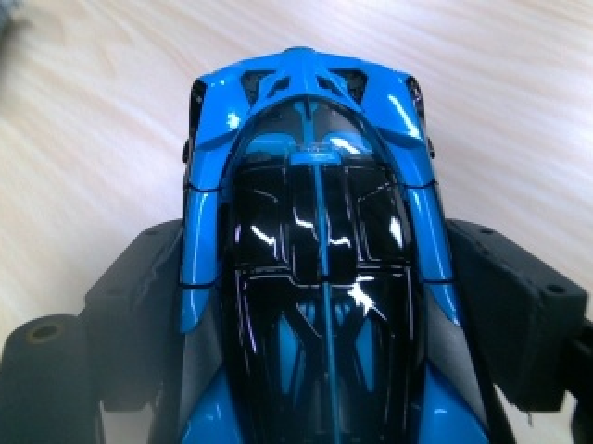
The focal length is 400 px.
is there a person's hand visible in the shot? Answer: No, there's no hand in view.
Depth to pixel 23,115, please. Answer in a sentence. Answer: From the viewpoint of this photo, pixel 23,115 is 17.8 cm away.
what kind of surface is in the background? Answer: light wood-grain surface
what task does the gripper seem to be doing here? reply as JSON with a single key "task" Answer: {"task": "grasping or holding a toy car"}
